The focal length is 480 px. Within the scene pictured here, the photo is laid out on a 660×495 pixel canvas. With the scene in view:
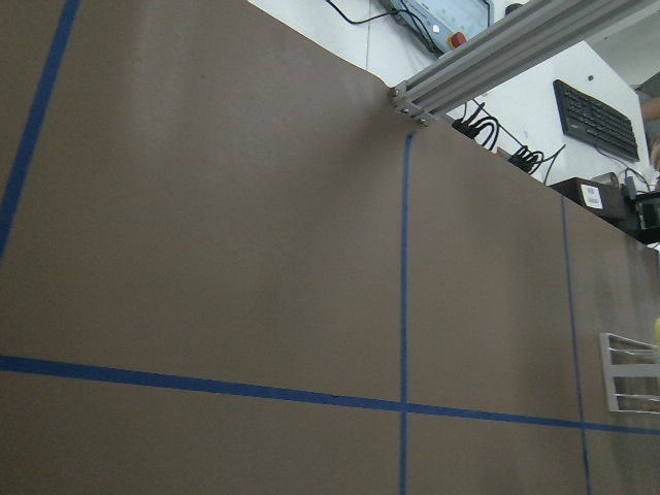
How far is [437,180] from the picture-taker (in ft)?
2.157

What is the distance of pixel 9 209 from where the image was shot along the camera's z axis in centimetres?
34.2

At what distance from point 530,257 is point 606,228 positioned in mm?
321

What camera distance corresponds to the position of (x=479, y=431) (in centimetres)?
59.9

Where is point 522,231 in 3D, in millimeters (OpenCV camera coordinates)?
(307, -30, 767)

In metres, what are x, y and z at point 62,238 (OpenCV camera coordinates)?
(-0.201, -0.009, 0.360)

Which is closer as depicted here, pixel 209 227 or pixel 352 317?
pixel 209 227

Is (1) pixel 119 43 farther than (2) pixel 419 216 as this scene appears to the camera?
No

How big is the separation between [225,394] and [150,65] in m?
0.300

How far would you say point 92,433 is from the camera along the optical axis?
13.58 inches

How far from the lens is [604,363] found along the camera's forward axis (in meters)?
0.834

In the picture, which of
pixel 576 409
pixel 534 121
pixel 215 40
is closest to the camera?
pixel 215 40

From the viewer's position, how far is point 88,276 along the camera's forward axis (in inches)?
14.38

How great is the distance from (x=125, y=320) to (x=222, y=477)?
0.152 meters

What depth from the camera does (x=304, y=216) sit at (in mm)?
504

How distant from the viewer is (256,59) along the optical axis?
50.9cm

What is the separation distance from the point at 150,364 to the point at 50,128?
200 millimetres

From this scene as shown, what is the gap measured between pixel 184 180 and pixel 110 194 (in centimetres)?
6.5

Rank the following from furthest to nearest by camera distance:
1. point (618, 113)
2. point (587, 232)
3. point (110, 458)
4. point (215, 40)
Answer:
point (618, 113) → point (587, 232) → point (215, 40) → point (110, 458)

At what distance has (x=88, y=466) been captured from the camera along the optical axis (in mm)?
339

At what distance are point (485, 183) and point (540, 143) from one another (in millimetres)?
468

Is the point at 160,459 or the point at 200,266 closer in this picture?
the point at 160,459

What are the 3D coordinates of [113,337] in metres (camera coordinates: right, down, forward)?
(-0.166, 0.067, 0.367)
